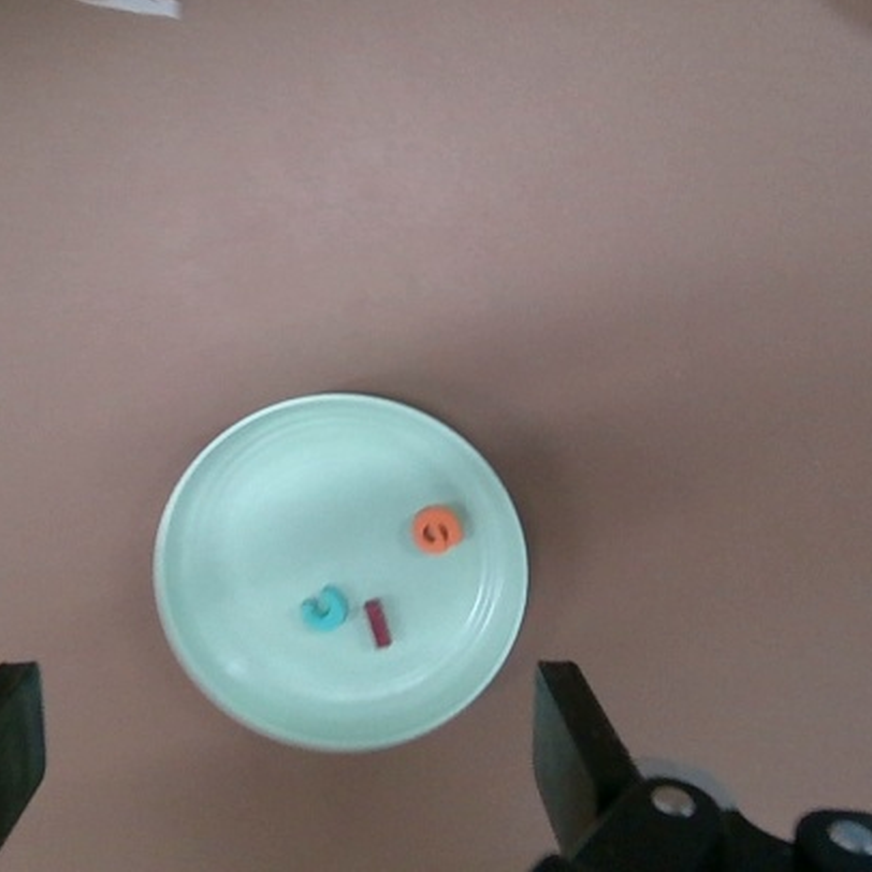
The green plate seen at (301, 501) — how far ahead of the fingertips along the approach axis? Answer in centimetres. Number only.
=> 29.2
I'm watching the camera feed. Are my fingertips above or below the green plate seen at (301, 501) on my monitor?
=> below
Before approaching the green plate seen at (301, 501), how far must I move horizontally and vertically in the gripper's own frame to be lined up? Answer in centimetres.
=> 1.3 left, then 3.8 down
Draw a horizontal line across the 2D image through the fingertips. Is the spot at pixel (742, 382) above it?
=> yes
